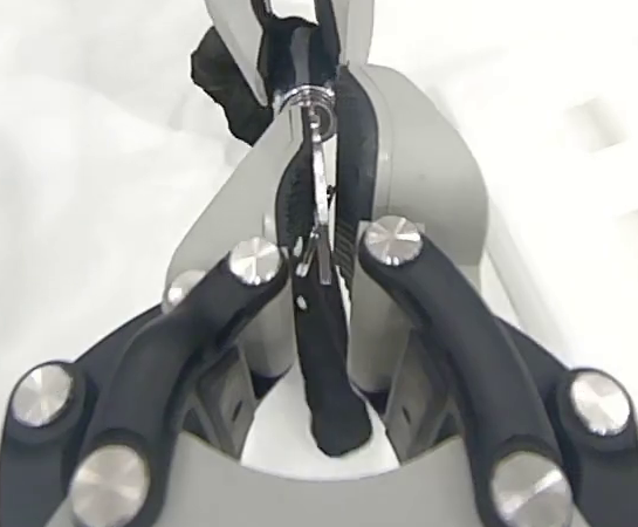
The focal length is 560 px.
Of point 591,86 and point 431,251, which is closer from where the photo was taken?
point 431,251

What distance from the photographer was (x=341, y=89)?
4.38 inches

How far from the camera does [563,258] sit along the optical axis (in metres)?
0.372

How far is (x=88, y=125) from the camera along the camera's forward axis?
0.405m

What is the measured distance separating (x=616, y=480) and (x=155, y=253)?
0.357m

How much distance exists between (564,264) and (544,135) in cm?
9.2

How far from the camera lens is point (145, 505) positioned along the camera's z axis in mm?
67

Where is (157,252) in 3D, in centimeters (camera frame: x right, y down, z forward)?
(-11.2, -0.8, 39.4)

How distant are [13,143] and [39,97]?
0.126ft

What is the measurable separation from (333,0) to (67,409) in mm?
126

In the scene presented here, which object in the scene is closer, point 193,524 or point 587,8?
point 193,524

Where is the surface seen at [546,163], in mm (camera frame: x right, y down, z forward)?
(158, -68, 384)

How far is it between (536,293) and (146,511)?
338 millimetres

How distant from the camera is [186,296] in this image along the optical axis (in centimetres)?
8.7

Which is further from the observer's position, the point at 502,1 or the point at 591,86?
the point at 502,1

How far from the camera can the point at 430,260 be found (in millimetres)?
84

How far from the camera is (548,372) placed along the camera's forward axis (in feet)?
0.265

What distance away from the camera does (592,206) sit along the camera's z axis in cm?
38.2

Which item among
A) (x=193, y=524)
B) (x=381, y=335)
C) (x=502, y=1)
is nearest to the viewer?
(x=193, y=524)

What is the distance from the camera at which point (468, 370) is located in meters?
0.074

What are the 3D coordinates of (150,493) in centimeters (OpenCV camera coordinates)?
(-1.8, 2.4, 6.7)

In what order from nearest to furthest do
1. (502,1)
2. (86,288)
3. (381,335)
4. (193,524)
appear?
(193,524), (381,335), (86,288), (502,1)

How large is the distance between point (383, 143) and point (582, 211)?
0.332 meters
